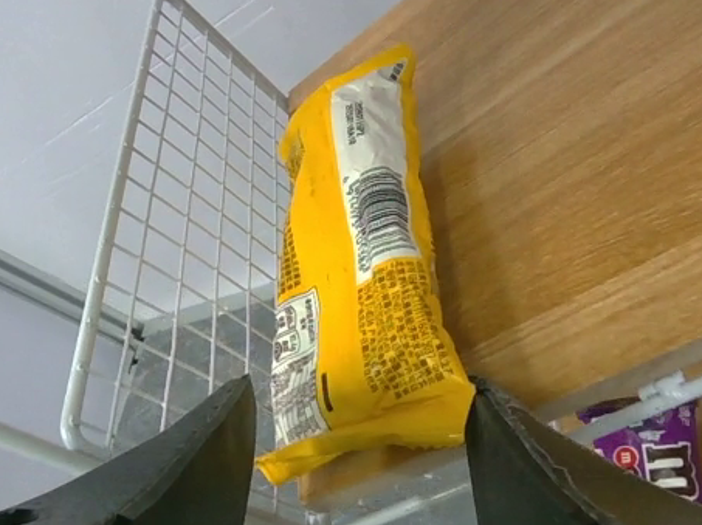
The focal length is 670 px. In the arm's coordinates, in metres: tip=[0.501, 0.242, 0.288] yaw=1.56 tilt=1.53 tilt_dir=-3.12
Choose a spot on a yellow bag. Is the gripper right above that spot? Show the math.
Yellow bag: at (371, 383)
Going straight down, the gripper lands at: (379, 405)
Error right in the image ~ -0.001 m
Error up in the image ~ 0.005 m
Image right, in the arm's axes = (cos(yaw), sin(yaw)) = (cos(1.56), sin(1.56)) = (0.011, 1.000)
Image up, in the arm's axes = (-sin(yaw), cos(yaw)) = (-1.000, 0.011)
Move = error right * image right + error up * image up = -0.001 * (0.011, 1.000) + 0.005 * (-1.000, 0.011) = (-0.005, -0.001) m
New position = tip + move = (0.501, 0.242) + (-0.005, -0.001) = (0.496, 0.241) m
Length of the move = sqrt((-0.005)**2 + (-0.001)**2) = 0.005 m
Lined up (within 0.02 m)? 0.005 < 0.02, so yes
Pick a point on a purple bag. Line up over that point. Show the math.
Purple bag: at (650, 446)
Going straight down, the gripper lands at: (379, 405)
Error right in the image ~ 0.007 m
Error up in the image ~ 0.070 m (measured in the arm's xy plane; from this camera angle, the point appears below the landing spot)
Image right, in the arm's axes = (cos(yaw), sin(yaw)) = (cos(1.56), sin(1.56)) = (0.011, 1.000)
Image up, in the arm's axes = (-sin(yaw), cos(yaw)) = (-1.000, 0.011)
Move = error right * image right + error up * image up = 0.007 * (0.011, 1.000) + 0.070 * (-1.000, 0.011) = (-0.070, 0.008) m
New position = tip + move = (0.501, 0.242) + (-0.070, 0.008) = (0.431, 0.250) m
Length of the move = sqrt((-0.070)**2 + 0.008**2) = 0.070 m
Lined up before moving (within 0.02 m)? 0.070 >= 0.02, so no
